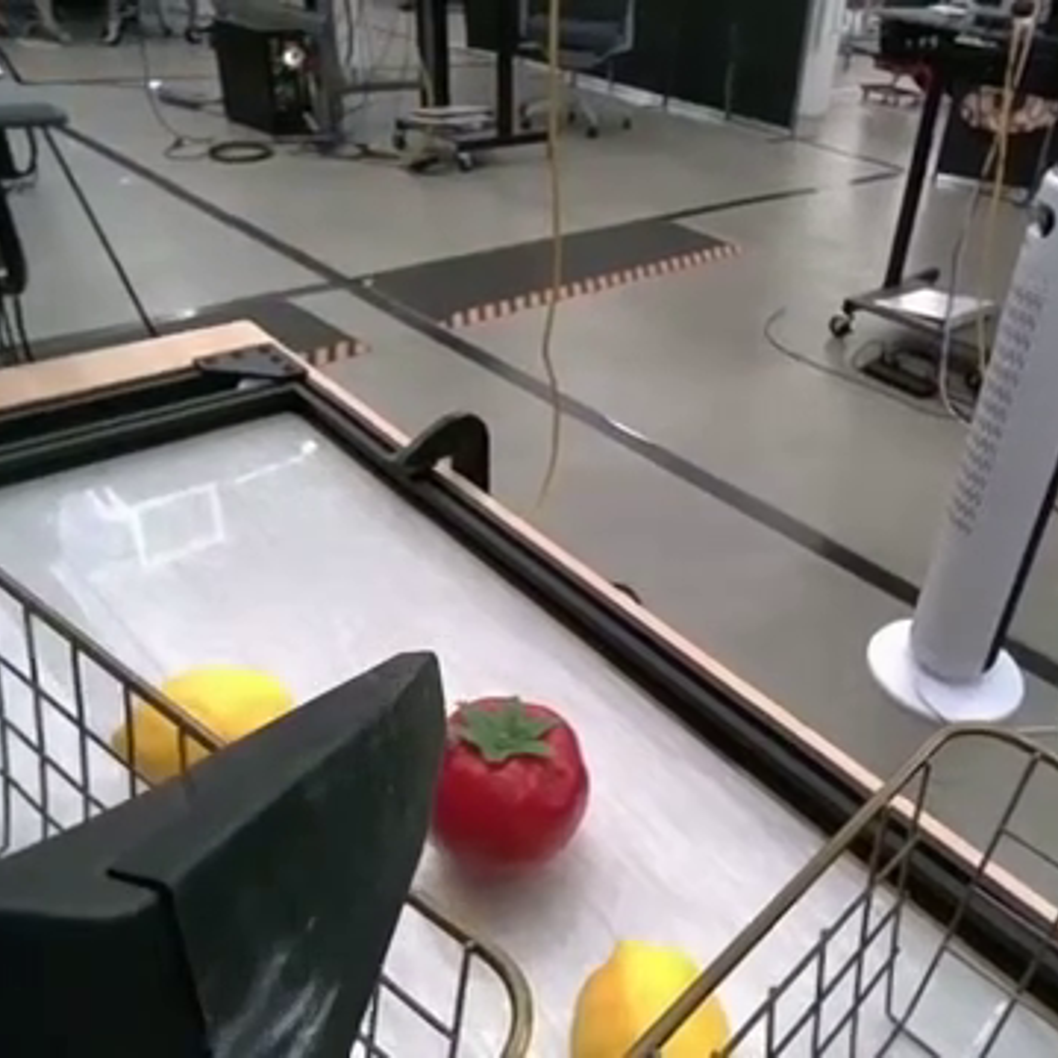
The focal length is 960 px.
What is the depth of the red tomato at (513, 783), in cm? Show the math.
Real size: about 6.8 cm
Endpoints: (498, 873), (528, 700)
Apparent size = sqrt((528 - 498)^2 + (873 - 700)^2) = 176 px
Depth = focal length * real size / apparent size = 960 * 6.8 / 176 = 37.1 cm
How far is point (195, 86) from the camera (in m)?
5.052
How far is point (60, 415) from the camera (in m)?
0.656
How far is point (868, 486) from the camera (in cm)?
241.4
